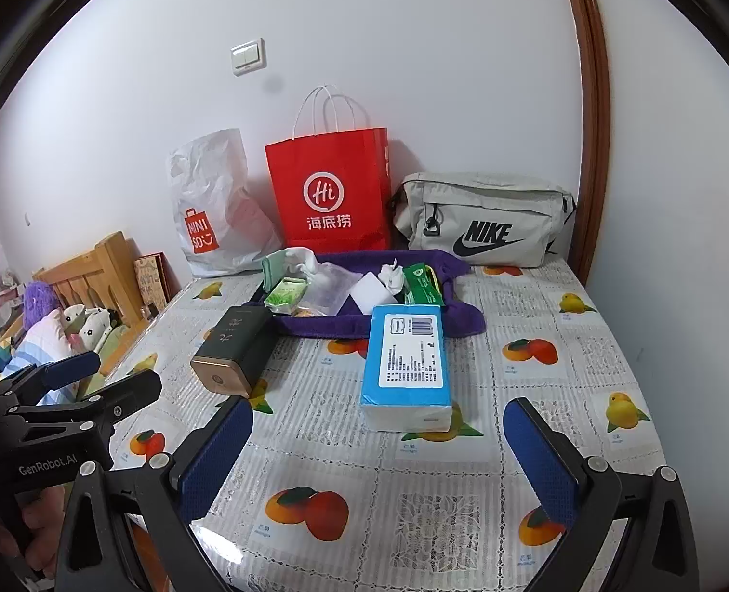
which is deeper the spot at column 322, row 353 or the spot at column 405, row 134
=> spot at column 405, row 134
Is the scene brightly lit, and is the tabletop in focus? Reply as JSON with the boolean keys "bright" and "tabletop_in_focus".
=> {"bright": true, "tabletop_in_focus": true}
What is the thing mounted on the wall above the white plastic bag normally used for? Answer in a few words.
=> Turning lights on and off
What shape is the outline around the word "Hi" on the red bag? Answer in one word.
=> Circle
distance from camera to the tissue pack at column 406, row 366? Answer in cm. Just the number.
=> 30.0
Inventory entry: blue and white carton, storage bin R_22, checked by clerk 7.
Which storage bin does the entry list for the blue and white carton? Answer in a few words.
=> Bin R_22
Can you see whether the spot at column 461, row 484 or the spot at column 301, row 136 is farther from the camera?
=> spot at column 301, row 136
